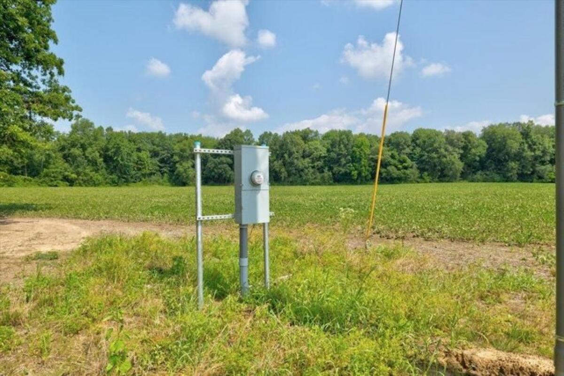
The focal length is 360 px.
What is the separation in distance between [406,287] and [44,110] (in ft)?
44.5

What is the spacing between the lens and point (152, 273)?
452 centimetres

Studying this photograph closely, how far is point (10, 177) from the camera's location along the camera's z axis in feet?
39.8

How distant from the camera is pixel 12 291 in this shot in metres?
3.84

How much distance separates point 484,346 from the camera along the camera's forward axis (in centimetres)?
287

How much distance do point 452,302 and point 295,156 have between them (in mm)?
72248

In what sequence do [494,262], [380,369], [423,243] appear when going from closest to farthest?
1. [380,369]
2. [494,262]
3. [423,243]

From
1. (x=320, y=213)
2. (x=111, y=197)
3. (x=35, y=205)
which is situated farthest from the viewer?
(x=111, y=197)

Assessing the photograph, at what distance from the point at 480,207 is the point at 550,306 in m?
12.5

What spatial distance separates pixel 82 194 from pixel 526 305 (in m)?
36.1

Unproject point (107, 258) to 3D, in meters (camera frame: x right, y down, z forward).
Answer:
(-2.29, 0.93, 4.67)

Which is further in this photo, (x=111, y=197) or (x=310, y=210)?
(x=111, y=197)

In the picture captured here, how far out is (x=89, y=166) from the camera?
2694 inches

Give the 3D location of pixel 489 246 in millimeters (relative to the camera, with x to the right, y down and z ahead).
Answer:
(4281, 1220, 7359)

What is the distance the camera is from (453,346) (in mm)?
2785

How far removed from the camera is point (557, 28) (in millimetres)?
1923

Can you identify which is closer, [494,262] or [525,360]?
[525,360]

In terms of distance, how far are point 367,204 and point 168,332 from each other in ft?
54.3

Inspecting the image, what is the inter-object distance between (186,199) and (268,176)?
22.0 m

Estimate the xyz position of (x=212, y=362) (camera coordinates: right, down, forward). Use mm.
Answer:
(-488, 1220, 2486)

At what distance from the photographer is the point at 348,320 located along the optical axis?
125 inches

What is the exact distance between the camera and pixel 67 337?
9.70 ft

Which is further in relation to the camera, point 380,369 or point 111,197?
point 111,197
